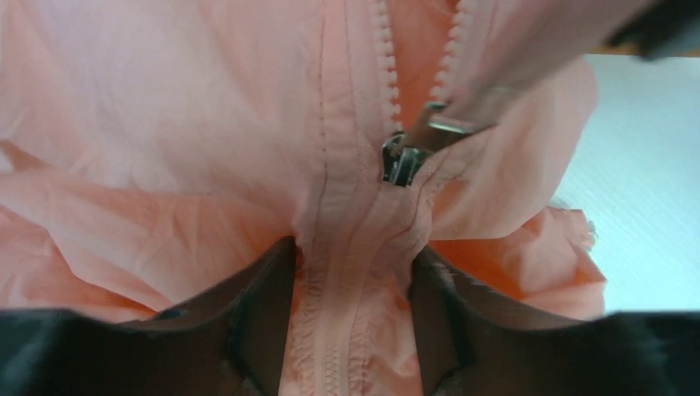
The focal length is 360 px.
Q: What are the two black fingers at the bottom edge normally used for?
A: They are used for gripping and holding things.
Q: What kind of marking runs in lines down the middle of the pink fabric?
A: rows of stitching
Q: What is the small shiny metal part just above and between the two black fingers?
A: It is the slider of a zipper.
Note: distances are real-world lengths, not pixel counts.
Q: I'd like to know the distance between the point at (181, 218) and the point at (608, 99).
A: 9.7 in
